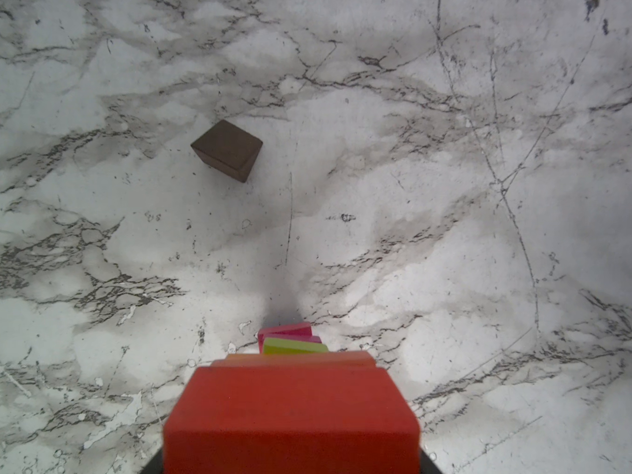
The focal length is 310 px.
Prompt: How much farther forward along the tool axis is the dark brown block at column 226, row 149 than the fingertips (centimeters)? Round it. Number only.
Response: 12

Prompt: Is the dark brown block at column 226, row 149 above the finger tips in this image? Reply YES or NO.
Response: YES

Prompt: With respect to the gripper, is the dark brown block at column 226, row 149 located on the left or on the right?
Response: left

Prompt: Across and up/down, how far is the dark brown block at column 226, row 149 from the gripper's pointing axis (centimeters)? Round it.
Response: 3 to the left, 7 up

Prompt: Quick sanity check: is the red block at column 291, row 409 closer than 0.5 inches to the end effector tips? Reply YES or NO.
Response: NO

